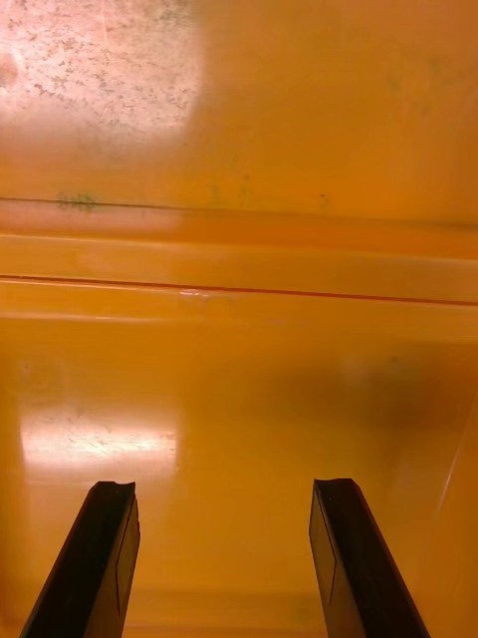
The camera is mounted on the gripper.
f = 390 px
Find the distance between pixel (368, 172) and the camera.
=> approx. 0.183 meters
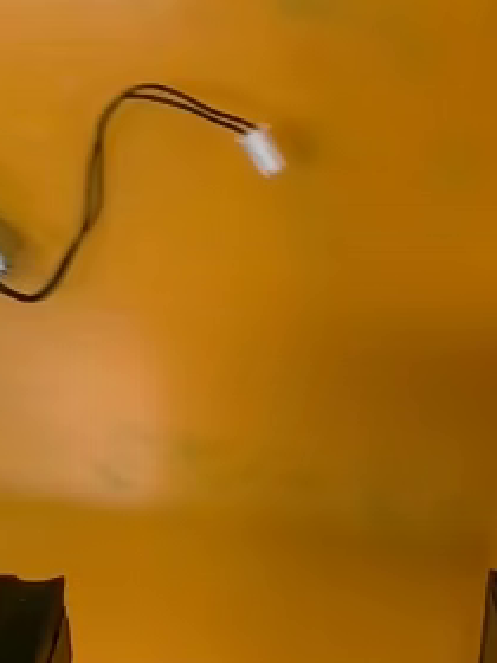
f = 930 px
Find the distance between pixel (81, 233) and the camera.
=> approx. 0.188 meters
